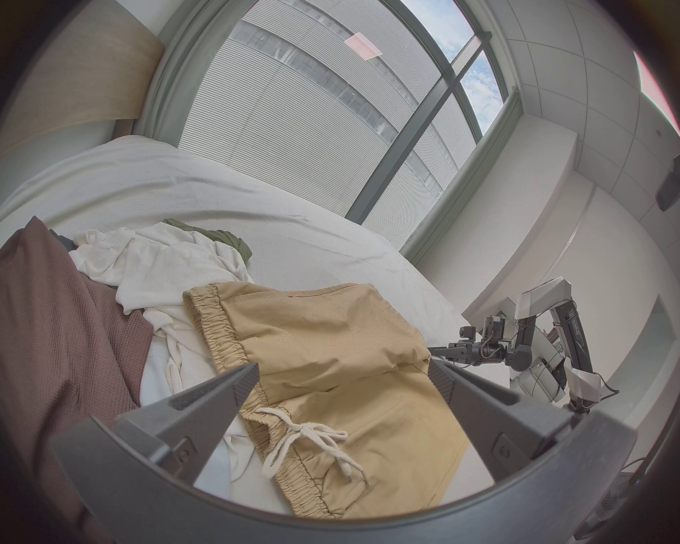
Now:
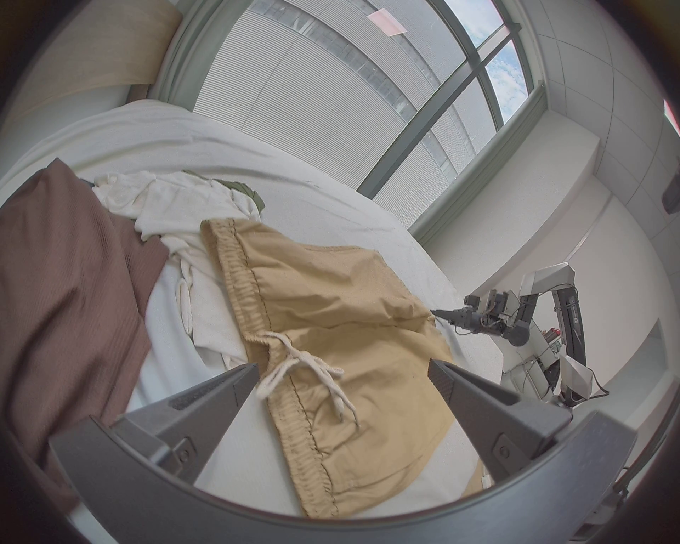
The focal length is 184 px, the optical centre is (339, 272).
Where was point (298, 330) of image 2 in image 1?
[296, 400]
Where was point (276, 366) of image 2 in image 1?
[278, 442]
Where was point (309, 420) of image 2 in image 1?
[318, 486]
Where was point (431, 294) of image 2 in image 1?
[429, 320]
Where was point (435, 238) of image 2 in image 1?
[427, 255]
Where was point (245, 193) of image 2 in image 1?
[229, 244]
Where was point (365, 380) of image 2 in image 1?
[370, 435]
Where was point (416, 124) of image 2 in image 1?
[399, 144]
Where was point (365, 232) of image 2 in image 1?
[357, 264]
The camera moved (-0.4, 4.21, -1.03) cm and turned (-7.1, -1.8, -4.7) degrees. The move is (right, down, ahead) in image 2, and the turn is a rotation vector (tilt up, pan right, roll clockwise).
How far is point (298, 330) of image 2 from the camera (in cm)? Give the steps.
Same point in image 1: (296, 400)
Lens distortion: too large to triangulate
Depth by eye ≈ 18.2 cm
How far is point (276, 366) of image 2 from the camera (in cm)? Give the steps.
Same point in image 1: (278, 442)
Lens distortion: too large to triangulate
Depth by eye ≈ 15.1 cm
